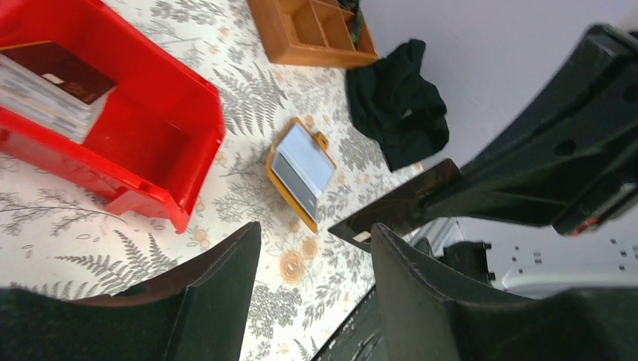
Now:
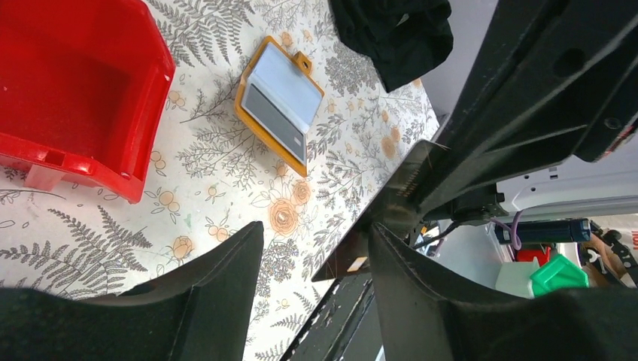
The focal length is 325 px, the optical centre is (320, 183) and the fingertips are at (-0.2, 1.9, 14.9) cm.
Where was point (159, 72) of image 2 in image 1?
[214, 136]
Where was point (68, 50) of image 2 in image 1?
[152, 114]
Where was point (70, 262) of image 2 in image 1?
[120, 275]
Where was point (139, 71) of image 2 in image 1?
[200, 134]
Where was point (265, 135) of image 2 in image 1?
[286, 194]
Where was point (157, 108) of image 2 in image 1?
[208, 162]
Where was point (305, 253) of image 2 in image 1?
[307, 303]
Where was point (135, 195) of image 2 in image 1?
[182, 226]
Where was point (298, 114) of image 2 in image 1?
[313, 181]
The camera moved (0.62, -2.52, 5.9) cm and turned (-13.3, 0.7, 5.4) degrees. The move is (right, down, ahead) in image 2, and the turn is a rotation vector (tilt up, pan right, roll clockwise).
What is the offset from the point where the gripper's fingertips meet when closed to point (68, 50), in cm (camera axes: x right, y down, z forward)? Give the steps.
Same point in image 1: (152, 114)
Lens distortion: small
Corrected for the turn = (152, 114) rotated by (13.3, -0.7, -5.4) degrees = (124, 47)
Shift in x = 124 − 68 = 56 px
Pixels from centre = 124 − 320 = -196 px
Depth = (focal length × move right − pixels from centre × move ahead) ÷ shift = (325 × 0.62 − (-196) × 5.9) ÷ 56 = (201.5 − (-1156.4)) ÷ 56 = 1357.9 ÷ 56 = 24.2 cm
Right of the camera ≈ -19.1 cm
Down from the camera ≈ -10.2 cm
From the fingertips = (right, down, depth) − fingertips = (-19.1, -10.2, 24.2) − (-0.2, 1.9, 14.9) = (-18.9, -12.1, 9.3) cm
If I closed now, would that point be between the fingertips? no
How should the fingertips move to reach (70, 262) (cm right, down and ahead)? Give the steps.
Same point in image 1: (120, 275)
Lens distortion: small
Corrected for the turn = (120, 275) rotated by (13.3, -0.7, -5.4) degrees = (129, 215)
Shift in x = 129 − 70 = 59 px
Pixels from centre = 129 − 320 = -191 px
Depth = (focal length × move right − pixels from centre × move ahead) ÷ shift = (325 × 0.62 − (-191) × 5.9) ÷ 59 = (201.5 − (-1126.9)) ÷ 59 = 1328.4 ÷ 59 = 22.5 cm
Right of the camera ≈ -17.6 cm
Down from the camera ≈ 5.5 cm
From the fingertips = (right, down, depth) − fingertips = (-17.6, 5.5, 22.5) − (-0.2, 1.9, 14.9) = (-17.4, 3.6, 7.6) cm
If I closed now, would that point be between the fingertips? no
